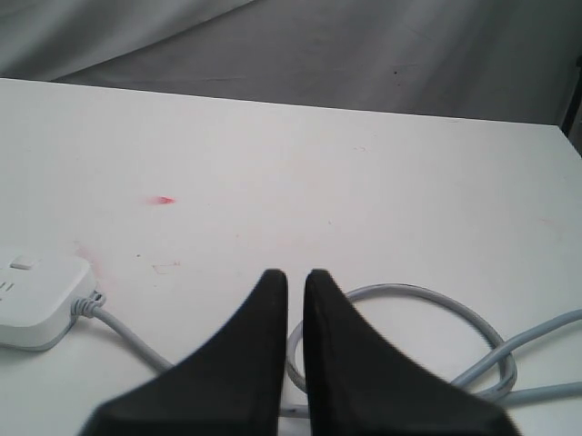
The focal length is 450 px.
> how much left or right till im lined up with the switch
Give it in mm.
199 millimeters left
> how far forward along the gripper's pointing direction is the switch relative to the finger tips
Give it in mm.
203 millimeters
